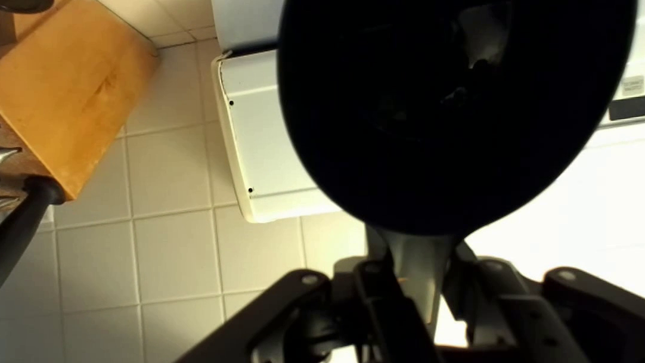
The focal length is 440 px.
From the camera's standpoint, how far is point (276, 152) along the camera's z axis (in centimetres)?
45.0

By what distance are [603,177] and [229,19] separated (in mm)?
469

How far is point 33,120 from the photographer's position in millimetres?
367

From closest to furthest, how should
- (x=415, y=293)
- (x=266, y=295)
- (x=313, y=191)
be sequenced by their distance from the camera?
(x=266, y=295), (x=415, y=293), (x=313, y=191)

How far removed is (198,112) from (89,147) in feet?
0.59

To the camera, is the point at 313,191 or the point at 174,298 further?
the point at 174,298

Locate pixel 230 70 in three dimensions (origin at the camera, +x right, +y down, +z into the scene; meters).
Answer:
(-0.091, -0.110, 0.440)

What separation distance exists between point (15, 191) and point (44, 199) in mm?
36

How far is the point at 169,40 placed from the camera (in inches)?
23.29

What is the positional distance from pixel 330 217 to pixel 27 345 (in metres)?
0.45

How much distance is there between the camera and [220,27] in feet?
1.57

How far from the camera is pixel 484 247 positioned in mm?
544

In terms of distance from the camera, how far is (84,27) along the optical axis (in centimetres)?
45.4

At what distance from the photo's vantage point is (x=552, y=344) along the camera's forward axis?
85 millimetres

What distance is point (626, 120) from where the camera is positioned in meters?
0.40

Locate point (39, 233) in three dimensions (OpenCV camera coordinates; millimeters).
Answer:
(-389, 73, 610)

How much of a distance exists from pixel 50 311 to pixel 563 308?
66.7 cm

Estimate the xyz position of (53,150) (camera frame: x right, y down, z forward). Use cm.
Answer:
(-23.1, -2.6, 38.4)

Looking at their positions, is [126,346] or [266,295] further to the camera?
[126,346]

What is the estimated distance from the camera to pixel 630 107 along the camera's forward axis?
0.39 m

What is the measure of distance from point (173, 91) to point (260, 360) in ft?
1.83

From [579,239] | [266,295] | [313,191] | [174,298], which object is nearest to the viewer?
[266,295]
